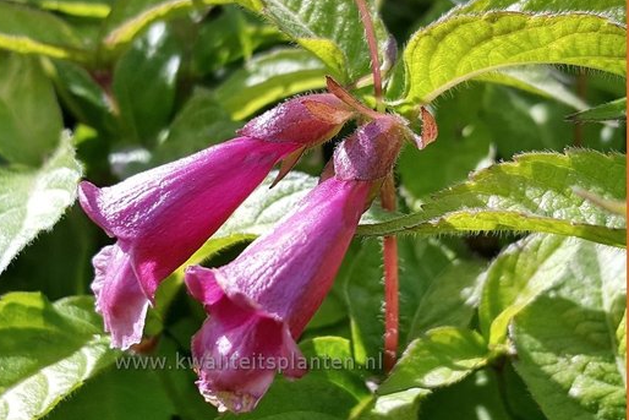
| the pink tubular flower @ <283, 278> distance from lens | 187 millimetres. |
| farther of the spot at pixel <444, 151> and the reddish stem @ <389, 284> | The spot at pixel <444, 151>. |
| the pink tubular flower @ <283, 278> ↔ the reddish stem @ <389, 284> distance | 34 millimetres. |
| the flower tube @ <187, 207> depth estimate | 199 millimetres. |
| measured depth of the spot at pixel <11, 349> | 225 millimetres. |
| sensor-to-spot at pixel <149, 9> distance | 256 millimetres. |
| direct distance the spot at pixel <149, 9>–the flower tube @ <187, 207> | 68 millimetres. |
